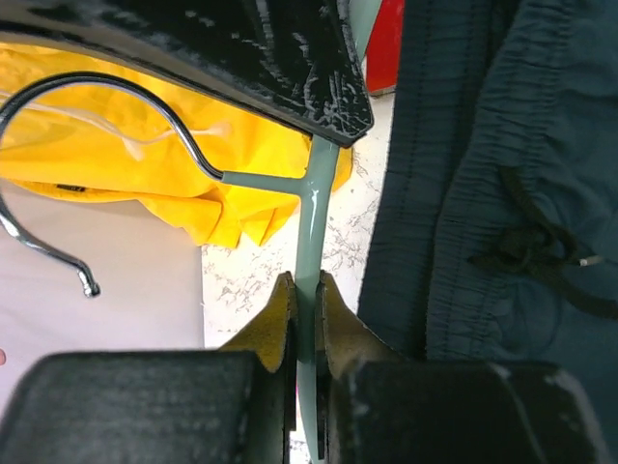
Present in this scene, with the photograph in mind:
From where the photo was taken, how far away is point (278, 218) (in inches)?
22.40

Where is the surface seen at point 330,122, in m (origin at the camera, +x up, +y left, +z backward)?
(0.030, -0.004, -0.103)

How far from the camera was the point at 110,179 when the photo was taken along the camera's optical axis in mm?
550

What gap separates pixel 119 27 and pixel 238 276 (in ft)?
1.97

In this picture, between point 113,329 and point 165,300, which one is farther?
point 165,300

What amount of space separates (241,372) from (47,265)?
26.72 inches

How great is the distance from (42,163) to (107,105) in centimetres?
16.3

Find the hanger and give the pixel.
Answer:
(318,185)

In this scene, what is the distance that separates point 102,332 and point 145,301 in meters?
0.08

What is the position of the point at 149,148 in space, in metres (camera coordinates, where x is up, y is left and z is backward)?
(0.115, 0.224, -0.509)

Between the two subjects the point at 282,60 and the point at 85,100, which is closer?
the point at 282,60

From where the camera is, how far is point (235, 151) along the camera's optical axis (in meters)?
0.54

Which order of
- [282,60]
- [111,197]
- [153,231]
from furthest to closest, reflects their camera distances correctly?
[153,231], [111,197], [282,60]

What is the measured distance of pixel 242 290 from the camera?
25.07 inches

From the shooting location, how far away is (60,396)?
0.103 ft

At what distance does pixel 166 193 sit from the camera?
0.60 meters

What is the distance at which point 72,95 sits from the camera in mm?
404

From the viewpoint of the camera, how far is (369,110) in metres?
0.11
